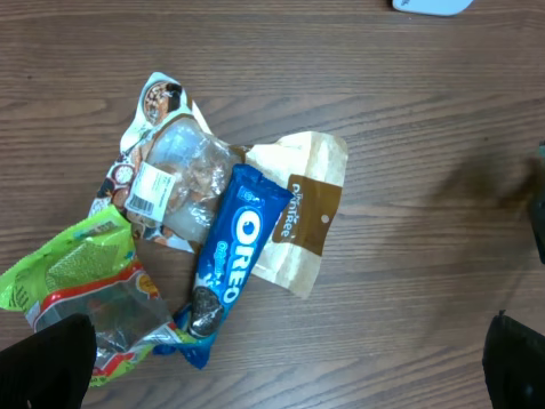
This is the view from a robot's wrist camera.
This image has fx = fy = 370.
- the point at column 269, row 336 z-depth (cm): 38.2
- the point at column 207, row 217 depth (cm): 34.1
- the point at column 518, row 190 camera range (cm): 42.4
